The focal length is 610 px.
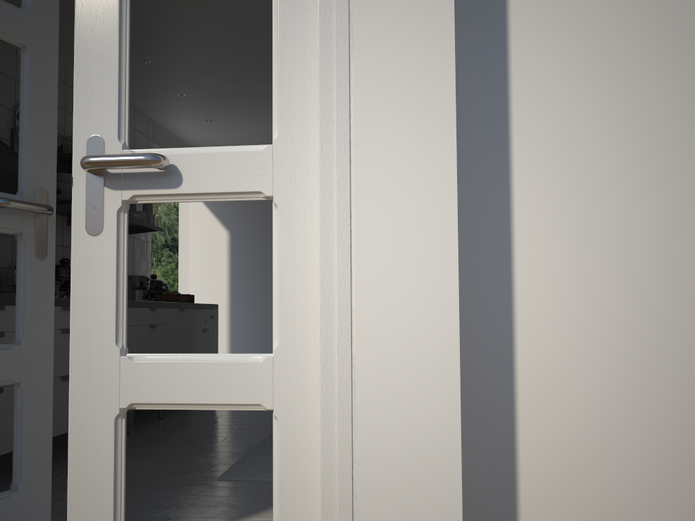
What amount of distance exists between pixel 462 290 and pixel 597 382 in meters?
0.35

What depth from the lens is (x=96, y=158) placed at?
1267 mm

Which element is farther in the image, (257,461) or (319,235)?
(257,461)

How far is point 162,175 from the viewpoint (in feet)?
4.30

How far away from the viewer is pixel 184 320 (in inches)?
186

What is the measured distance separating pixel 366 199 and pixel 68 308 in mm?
2438

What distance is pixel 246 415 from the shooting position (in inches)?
176

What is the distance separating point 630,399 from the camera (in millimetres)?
1315

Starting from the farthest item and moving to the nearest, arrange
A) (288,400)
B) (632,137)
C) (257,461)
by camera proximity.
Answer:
(257,461)
(632,137)
(288,400)

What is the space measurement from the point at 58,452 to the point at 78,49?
266 cm

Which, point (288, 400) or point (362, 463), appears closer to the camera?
point (362, 463)

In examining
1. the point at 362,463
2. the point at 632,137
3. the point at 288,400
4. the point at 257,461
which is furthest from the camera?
the point at 257,461

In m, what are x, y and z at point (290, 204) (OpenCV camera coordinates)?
(-0.12, -0.12, 1.27)

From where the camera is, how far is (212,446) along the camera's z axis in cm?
343

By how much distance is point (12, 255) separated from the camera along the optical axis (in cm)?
372

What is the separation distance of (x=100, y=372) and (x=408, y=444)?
661 mm

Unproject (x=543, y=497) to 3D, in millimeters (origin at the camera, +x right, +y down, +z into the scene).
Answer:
(429, 518, 1317)

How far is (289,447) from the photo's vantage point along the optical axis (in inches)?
48.5

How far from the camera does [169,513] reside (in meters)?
2.28

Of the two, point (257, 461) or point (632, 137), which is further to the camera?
point (257, 461)

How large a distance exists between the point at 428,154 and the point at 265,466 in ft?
7.19

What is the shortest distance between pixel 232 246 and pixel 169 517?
457 centimetres

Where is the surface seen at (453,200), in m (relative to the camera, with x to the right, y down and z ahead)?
(0.21, -0.11, 1.18)
